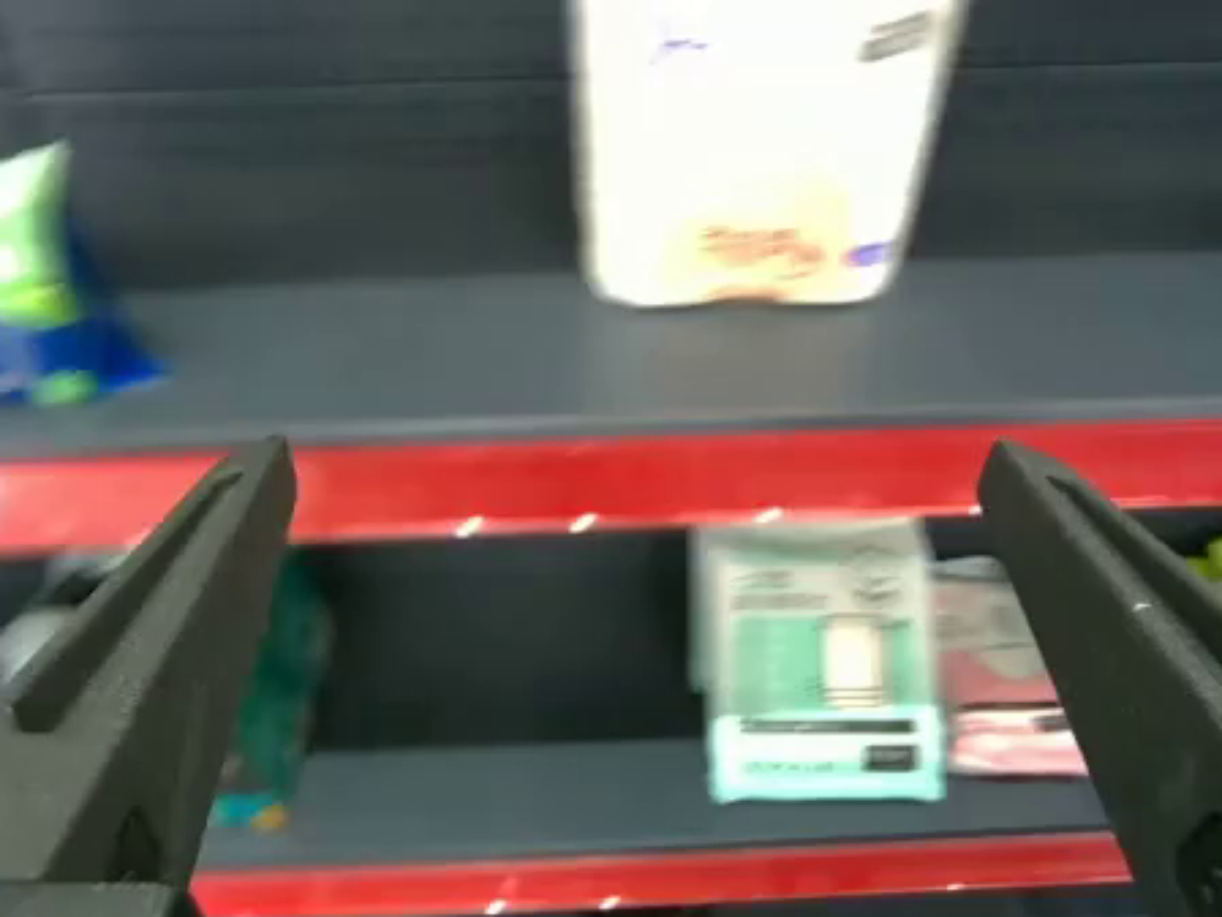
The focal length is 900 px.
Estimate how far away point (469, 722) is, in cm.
74.4
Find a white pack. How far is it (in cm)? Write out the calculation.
Location: (763, 142)
Endpoints: (575, 153), (929, 153)
Span in the image = 929 - 575 = 354 px
Real span ≈ 16.2 cm
Distance from the camera = focal length * real span / span in the image = 900 * 16.2 / 354 = 41.2 cm
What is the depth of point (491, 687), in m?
0.76
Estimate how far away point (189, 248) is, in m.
0.52
